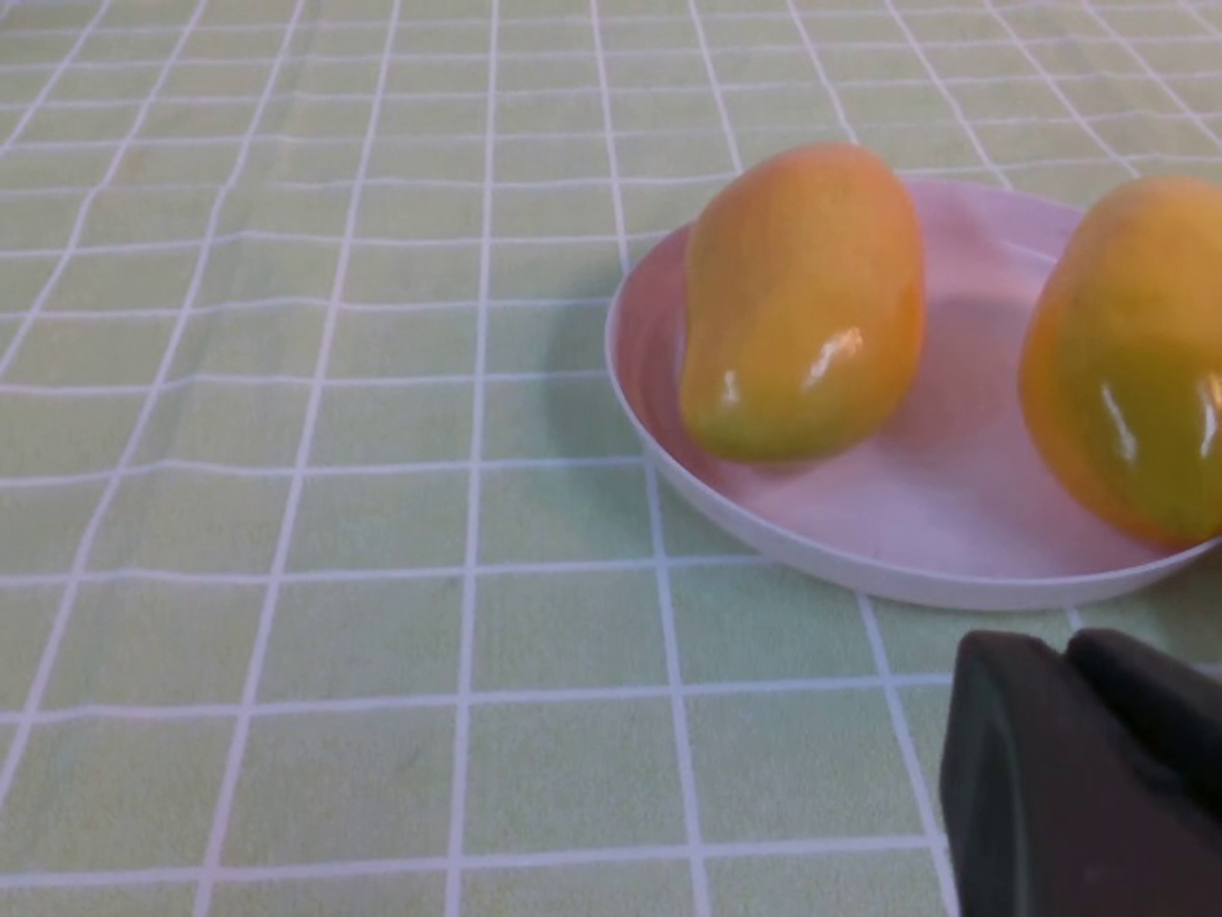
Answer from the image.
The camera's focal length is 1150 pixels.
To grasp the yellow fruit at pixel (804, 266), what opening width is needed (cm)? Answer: 6.1cm
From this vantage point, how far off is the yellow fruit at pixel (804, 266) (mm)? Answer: 284mm
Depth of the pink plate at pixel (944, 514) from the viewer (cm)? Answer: 29.7cm
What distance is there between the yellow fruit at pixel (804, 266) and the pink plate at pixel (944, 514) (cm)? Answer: 7.3cm
